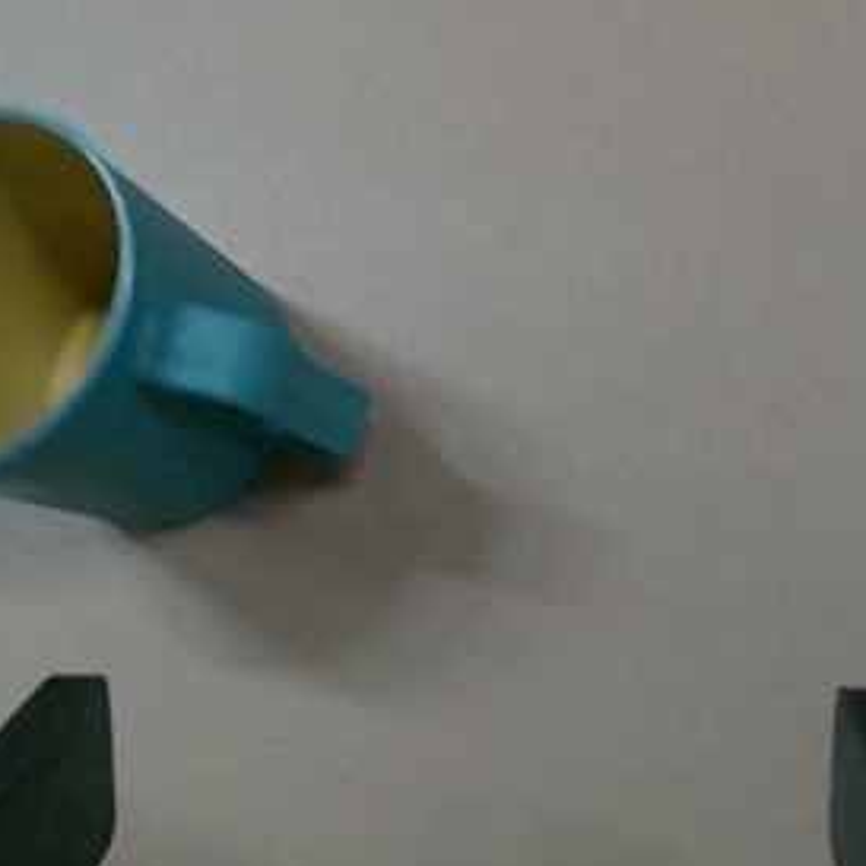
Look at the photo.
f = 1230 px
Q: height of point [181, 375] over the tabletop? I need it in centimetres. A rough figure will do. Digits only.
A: 8
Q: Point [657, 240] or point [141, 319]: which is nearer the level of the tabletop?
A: point [657, 240]
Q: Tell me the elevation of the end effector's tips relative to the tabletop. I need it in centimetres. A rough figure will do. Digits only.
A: 13
